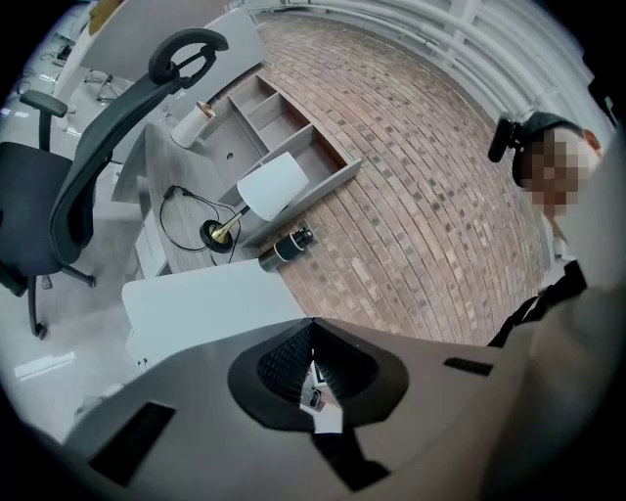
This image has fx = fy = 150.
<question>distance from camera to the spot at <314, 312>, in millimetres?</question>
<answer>Around 686 mm.</answer>
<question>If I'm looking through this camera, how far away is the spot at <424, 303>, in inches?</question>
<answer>I'd say 22.8 in.</answer>
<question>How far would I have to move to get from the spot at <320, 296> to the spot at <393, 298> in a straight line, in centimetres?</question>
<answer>I get 34.4 cm.</answer>
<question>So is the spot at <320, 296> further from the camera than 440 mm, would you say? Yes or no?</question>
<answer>yes</answer>
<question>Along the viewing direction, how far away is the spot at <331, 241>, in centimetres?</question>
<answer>Approximately 66.1 cm.</answer>
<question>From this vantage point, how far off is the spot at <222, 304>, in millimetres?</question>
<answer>345 mm from the camera.</answer>
